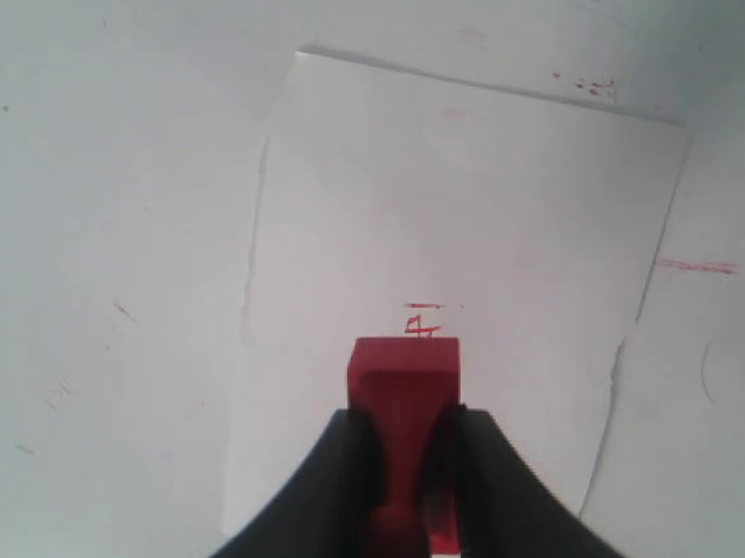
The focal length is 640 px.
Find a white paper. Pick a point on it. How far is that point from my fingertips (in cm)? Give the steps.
Where the fingertips would meet: at (411, 457), depth ~ 12.0 cm
White paper: at (507, 210), depth ~ 17.2 cm
Forward = object depth - fingertip depth = 17.2 - 12.0 = 5.2 cm
Right of the fingertips ~ 2.6 cm
Down from the fingertips ~ -5.2 cm
Straight-line distance = sqrt(forward**2 + right**2 + down**2) = sqrt(5.2**2 + 2.6**2 + (-5.2)**2) = 7.8 cm
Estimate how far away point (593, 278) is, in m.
0.17
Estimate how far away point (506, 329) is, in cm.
17.9
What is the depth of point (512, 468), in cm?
9.2
